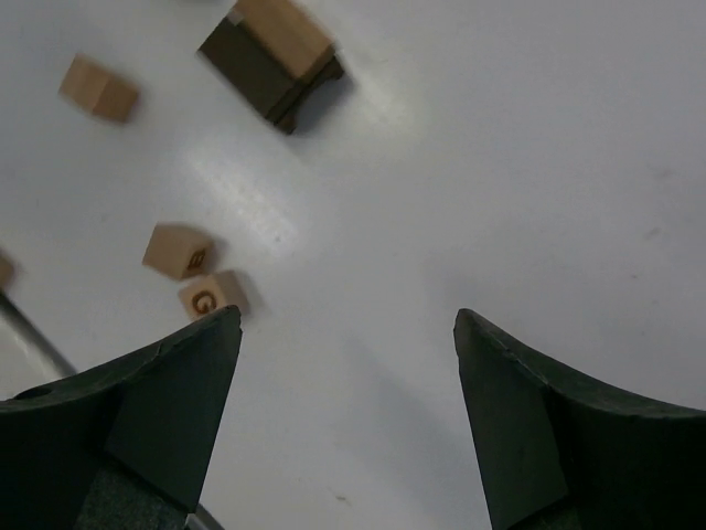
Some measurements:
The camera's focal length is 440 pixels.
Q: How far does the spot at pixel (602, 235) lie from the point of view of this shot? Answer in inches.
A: That's 10.7 inches.
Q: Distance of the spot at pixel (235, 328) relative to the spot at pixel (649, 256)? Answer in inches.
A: roughly 10.0 inches
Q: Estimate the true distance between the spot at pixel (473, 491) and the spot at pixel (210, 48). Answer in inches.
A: Roughly 13.2 inches.
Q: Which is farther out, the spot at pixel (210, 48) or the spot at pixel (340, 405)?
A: Farther: the spot at pixel (340, 405)
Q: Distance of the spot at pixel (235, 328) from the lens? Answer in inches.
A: Depth: 5.7 inches.
